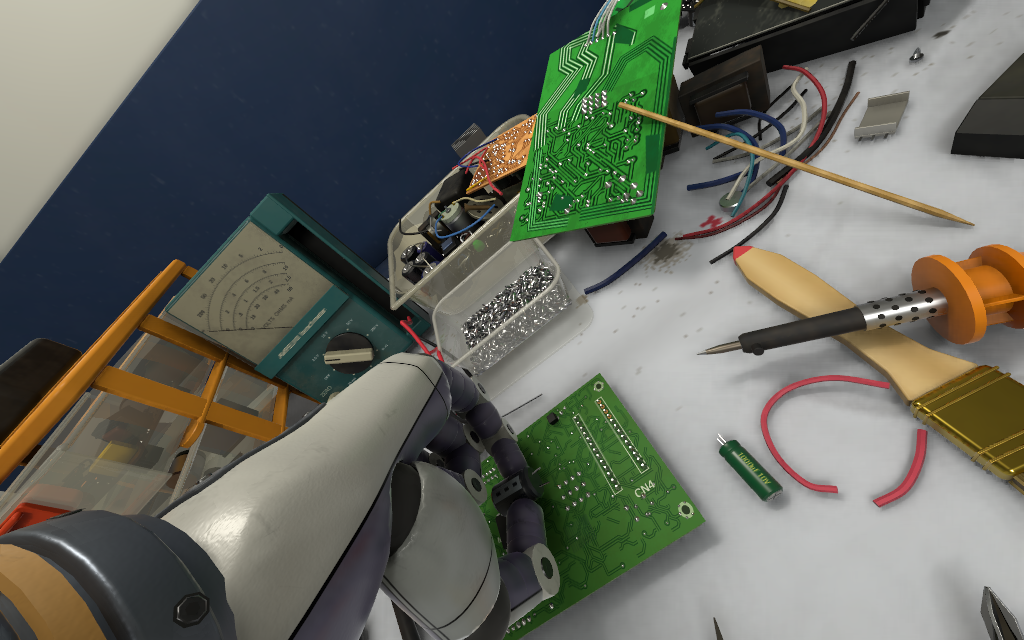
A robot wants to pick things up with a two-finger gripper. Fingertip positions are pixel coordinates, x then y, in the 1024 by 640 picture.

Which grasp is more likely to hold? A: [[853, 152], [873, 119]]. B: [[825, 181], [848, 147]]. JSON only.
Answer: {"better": "A", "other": "misses"}

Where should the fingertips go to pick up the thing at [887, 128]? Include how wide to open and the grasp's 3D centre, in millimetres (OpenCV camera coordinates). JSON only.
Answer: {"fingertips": [[865, 151], [879, 118]], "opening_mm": 24, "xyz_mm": [195, -100, 194]}

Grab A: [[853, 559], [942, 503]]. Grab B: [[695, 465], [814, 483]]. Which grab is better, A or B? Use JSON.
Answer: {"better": "B", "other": "misses"}

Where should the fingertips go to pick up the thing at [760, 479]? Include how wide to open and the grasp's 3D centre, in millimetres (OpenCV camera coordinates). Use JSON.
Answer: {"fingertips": [[717, 494], [784, 448]], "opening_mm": 32, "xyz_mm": [98, 62, 147]}

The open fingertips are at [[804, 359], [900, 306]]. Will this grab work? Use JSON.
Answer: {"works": false, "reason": "too_narrow"}

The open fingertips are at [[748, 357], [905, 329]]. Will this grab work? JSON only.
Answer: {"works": false, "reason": "too_narrow"}

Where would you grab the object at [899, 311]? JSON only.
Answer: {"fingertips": [[807, 314], [826, 380]]}

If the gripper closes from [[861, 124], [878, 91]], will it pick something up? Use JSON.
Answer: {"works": true}

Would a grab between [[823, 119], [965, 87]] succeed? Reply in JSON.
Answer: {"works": false, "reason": "blocked"}

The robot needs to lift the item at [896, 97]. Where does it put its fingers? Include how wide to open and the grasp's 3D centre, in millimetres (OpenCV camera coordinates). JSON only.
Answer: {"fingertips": [[881, 120], [894, 89]], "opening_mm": 24, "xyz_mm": [207, -119, 198]}

